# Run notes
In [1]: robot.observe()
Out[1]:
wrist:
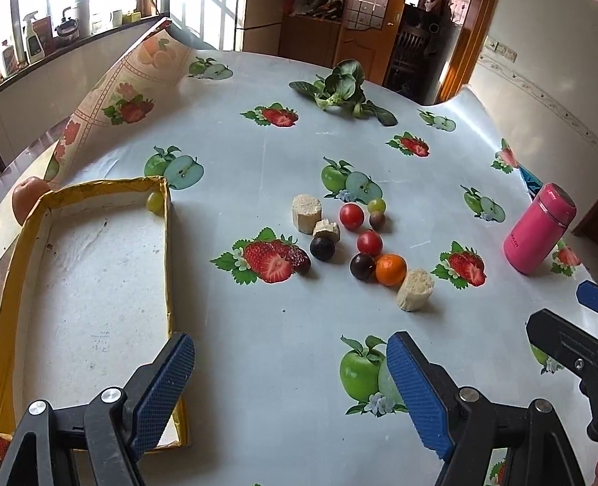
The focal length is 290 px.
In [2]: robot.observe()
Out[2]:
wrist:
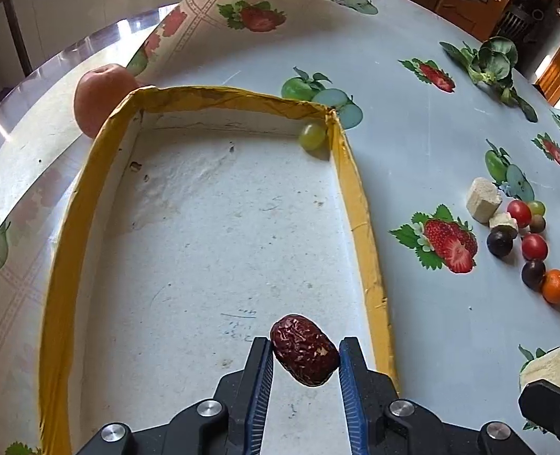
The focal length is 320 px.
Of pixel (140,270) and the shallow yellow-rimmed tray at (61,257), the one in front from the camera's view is the shallow yellow-rimmed tray at (61,257).
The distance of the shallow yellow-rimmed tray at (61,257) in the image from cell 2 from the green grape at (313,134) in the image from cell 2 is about 21.9 cm.
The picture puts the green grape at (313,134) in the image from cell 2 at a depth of 27.8 cm.
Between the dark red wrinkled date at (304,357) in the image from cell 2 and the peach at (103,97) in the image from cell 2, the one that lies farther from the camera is the peach.
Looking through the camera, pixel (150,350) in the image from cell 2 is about 17.5 cm away.
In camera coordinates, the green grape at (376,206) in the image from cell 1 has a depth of 36.3 cm.
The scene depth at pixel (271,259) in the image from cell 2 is 22.3 cm.
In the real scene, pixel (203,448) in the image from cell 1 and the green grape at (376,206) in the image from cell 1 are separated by 32.9 cm, point to point.
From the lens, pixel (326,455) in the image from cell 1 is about 18.2 cm away.
